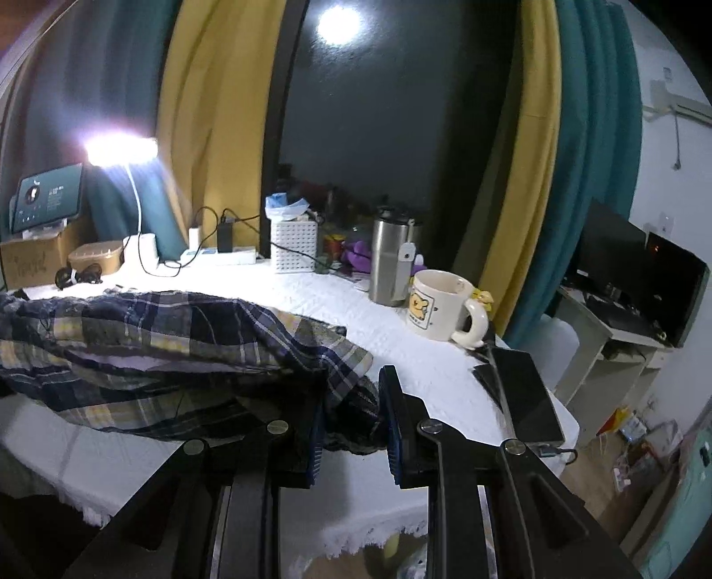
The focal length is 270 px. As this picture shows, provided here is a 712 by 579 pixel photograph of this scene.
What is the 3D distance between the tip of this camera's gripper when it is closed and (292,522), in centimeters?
13.1

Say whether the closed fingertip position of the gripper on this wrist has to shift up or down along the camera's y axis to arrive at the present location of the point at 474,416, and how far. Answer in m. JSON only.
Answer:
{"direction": "down", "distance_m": 0.087}

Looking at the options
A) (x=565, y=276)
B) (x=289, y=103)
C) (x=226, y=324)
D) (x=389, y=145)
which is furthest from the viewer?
(x=565, y=276)

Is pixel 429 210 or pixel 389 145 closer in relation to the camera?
pixel 389 145

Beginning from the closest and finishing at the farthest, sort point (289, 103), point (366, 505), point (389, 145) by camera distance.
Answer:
point (366, 505) → point (289, 103) → point (389, 145)

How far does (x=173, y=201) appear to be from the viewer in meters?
0.484

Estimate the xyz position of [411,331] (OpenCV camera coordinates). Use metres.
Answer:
(0.090, 0.041, 0.413)

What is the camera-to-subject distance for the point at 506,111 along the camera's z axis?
516 mm

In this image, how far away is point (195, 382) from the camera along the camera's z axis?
0.095 meters

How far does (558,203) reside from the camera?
0.558 m

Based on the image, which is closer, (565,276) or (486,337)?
(486,337)

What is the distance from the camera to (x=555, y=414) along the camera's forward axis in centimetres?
23.7

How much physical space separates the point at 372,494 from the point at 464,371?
8.28 inches

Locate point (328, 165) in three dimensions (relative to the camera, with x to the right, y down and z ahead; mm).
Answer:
(-59, -337, 598)

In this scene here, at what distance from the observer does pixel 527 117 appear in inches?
17.87

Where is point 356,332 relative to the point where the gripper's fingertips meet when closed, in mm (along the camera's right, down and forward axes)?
(3, 4, 266)

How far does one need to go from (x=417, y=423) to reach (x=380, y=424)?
0.045ft

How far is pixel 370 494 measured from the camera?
0.591ft

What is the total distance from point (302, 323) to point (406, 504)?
0.176 metres

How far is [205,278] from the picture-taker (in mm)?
509

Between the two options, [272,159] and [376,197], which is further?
[376,197]

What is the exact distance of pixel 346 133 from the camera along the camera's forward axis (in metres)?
0.572

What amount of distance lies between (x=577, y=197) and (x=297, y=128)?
0.796 metres

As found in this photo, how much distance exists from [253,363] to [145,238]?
2.077 feet

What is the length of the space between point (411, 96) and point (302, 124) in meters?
0.302

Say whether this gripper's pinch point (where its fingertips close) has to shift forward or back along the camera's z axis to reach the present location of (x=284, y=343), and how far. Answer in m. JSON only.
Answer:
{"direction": "back", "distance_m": 0.026}

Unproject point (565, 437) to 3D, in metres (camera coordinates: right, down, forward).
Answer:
(0.251, 0.157, 0.221)
